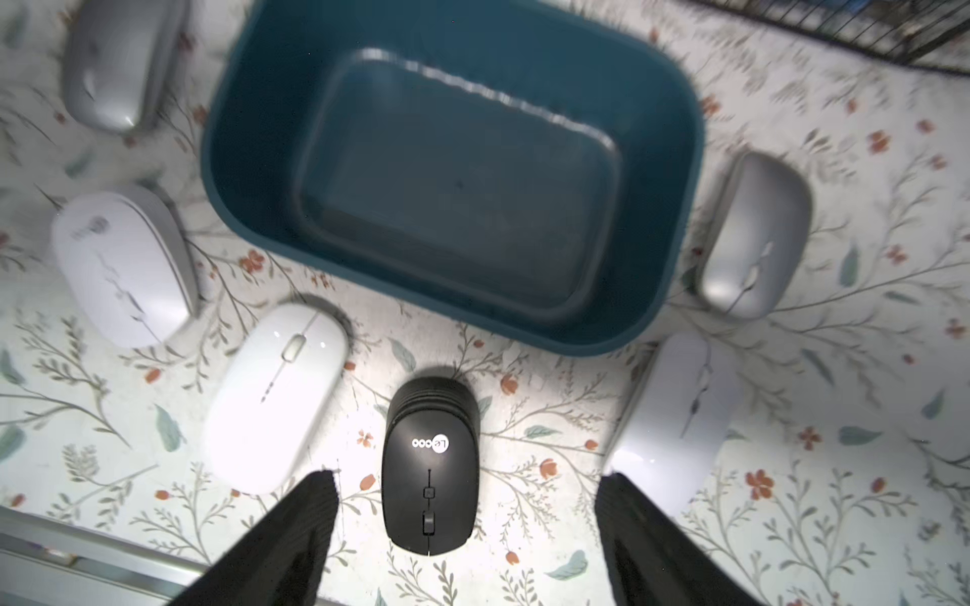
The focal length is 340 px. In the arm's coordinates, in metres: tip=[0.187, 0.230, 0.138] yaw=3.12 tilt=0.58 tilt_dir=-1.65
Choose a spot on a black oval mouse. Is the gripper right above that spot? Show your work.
Black oval mouse: pixel (431, 461)
Spot straight below the gripper: (466, 415)
Offset right in the image ≈ -0.019 m
Offset up in the image ≈ -0.021 m
Image right, in the arm's axes = (cos(yaw), sin(yaw)) = (cos(3.12), sin(3.12)) = (-1.000, 0.022)
Image up, in the arm's axes = (-sin(yaw), cos(yaw)) = (-0.022, -1.000)
Move = offset right · image right + offset up · image up = -0.019 · (-1.000, 0.022) + (-0.021) · (-0.022, -1.000) = (0.019, 0.021) m
Goal = tip + move = (0.187, 0.230) + (0.019, 0.021) = (0.206, 0.251) m
Distance to move = √(0.019² + 0.021²) = 0.028 m
Lined up (within 0.02 m)? 0.028 ≥ 0.02, so no
